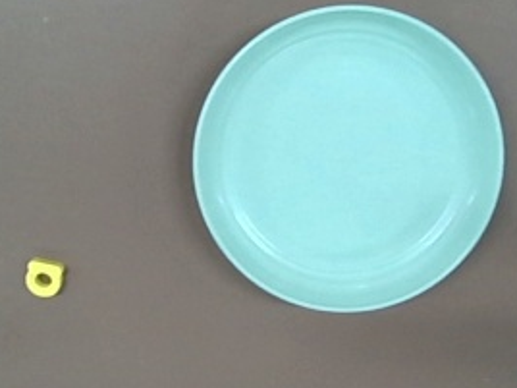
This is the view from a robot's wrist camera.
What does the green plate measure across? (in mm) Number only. 198
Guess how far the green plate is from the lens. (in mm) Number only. 497
